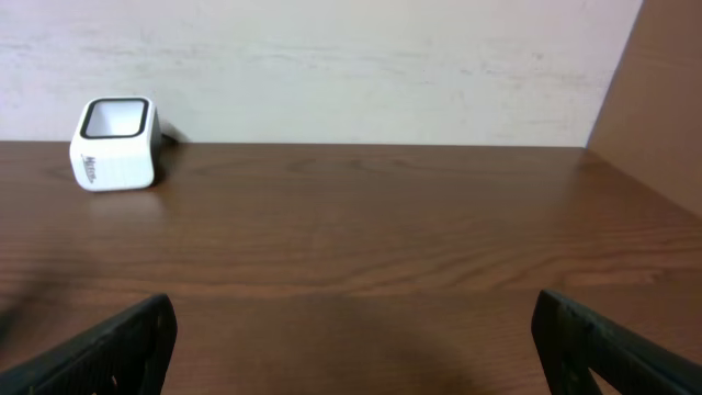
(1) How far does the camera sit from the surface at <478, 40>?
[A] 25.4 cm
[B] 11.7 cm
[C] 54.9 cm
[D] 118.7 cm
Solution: [C]
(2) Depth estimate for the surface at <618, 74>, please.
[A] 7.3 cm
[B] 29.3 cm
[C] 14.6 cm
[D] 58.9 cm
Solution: [D]
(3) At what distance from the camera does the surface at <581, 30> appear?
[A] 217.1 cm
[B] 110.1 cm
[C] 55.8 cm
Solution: [C]
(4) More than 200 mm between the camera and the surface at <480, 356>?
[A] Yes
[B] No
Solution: [A]
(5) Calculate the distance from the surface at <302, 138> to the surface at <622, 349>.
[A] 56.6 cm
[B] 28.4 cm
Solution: [A]
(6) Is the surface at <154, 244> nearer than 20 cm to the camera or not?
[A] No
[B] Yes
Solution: [A]
